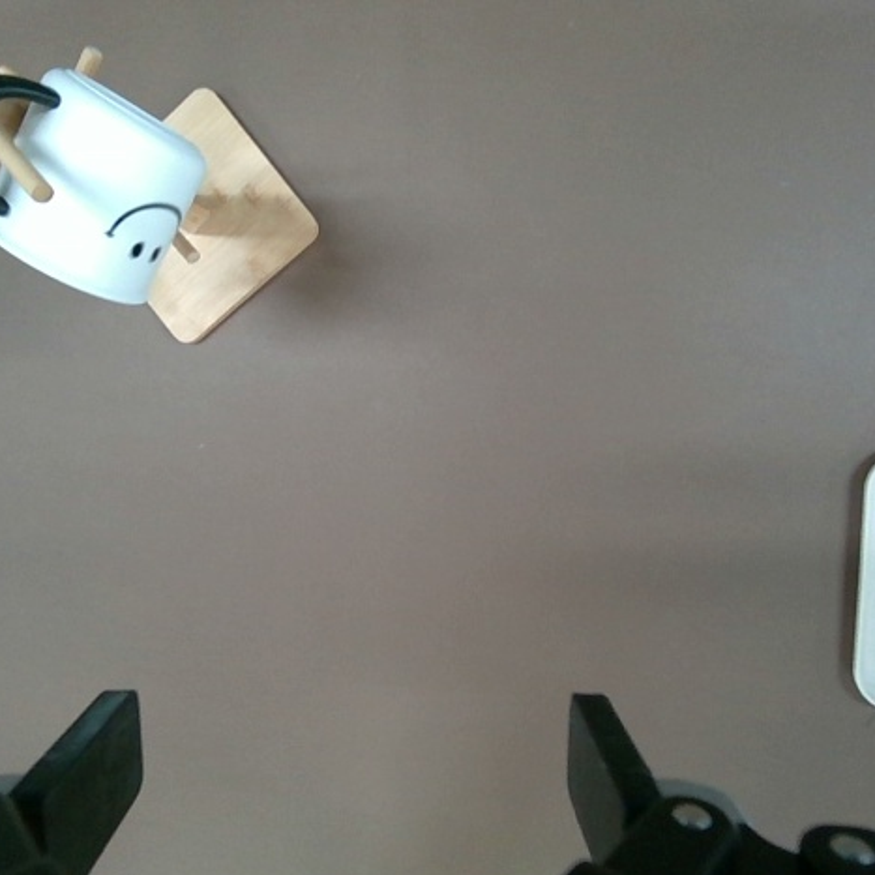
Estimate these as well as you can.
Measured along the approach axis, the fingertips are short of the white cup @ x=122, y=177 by 0.20 m.
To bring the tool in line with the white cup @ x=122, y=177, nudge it left.
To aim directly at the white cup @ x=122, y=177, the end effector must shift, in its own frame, up.
